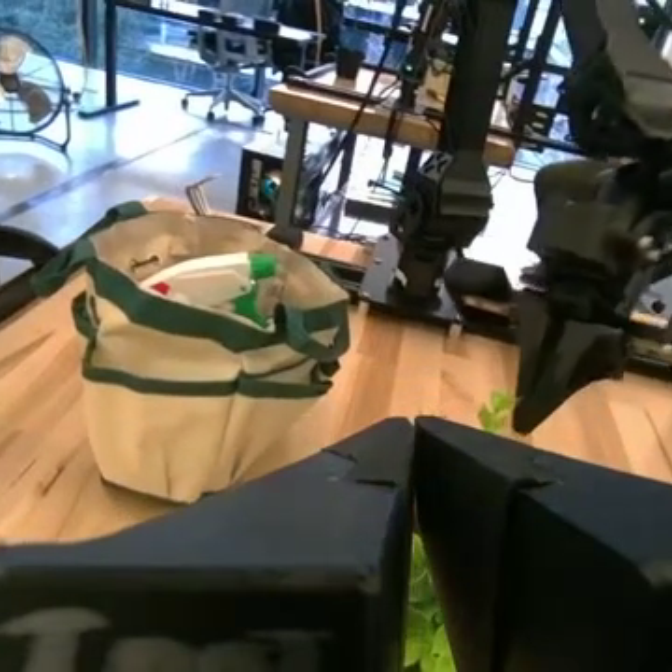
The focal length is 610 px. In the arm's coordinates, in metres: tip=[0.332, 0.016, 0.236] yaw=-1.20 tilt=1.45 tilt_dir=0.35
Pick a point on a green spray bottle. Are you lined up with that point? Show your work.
Green spray bottle: at (247, 286)
Where the gripper would land, going straight down: below the image
Offset right in the image ≈ -0.065 m
Offset up in the image ≈ 0.245 m
Image right, in the arm's axes = (cos(yaw), sin(yaw)) = (cos(-1.20), sin(-1.20)) = (0.362, -0.932)
Image up, in the arm's axes = (-sin(yaw), cos(yaw)) = (0.932, 0.362)
Move = offset right × image right + offset up × image up = -0.065 × (0.362, -0.932) + 0.245 × (0.932, 0.362) = (0.205, 0.149) m
Goal = tip + move = (0.332, 0.016) + (0.205, 0.149) = (0.537, 0.165) m
Distance to move = √(0.205² + 0.149²) = 0.253 m
Lined up (within 0.02 m)? 0.253 ≥ 0.02, so no
